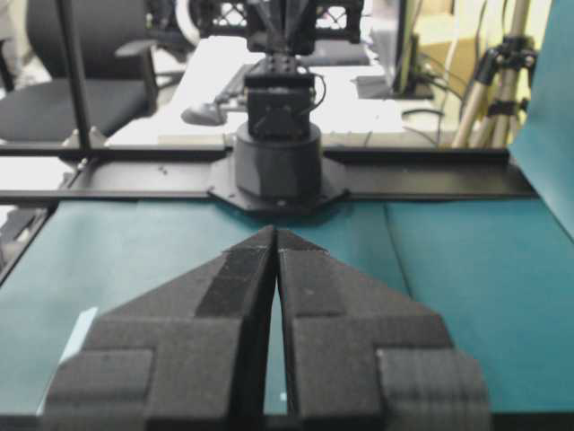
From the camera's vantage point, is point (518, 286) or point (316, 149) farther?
point (316, 149)

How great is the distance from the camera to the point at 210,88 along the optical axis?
1.297 meters

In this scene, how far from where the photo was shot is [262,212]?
745mm

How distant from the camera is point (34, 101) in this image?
6.462 ft

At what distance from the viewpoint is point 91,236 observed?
2.378 ft

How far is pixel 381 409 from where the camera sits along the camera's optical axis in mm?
78

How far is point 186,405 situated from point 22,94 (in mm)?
2199

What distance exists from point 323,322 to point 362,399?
0.59 inches

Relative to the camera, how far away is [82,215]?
77.0 cm

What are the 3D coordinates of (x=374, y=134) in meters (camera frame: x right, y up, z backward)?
(0.172, 0.170, -1.102)

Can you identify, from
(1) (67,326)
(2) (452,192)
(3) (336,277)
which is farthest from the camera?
(2) (452,192)

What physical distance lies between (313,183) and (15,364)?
0.411 meters

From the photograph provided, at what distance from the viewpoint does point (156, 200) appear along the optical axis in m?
0.800

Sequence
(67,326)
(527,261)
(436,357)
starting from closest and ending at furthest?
1. (436,357)
2. (67,326)
3. (527,261)

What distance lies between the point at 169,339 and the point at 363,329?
2.8 centimetres

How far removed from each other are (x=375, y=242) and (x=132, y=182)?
37.5 cm

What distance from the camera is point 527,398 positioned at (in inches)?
19.31

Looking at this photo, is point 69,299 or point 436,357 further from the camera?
point 69,299

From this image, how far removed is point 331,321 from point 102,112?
187.4 centimetres

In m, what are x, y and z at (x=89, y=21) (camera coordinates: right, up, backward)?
(-0.671, 0.698, -2.010)

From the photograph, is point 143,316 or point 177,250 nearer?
point 143,316

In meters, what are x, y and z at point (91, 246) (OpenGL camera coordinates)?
(-0.233, -0.027, -0.704)

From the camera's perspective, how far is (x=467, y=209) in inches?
30.80
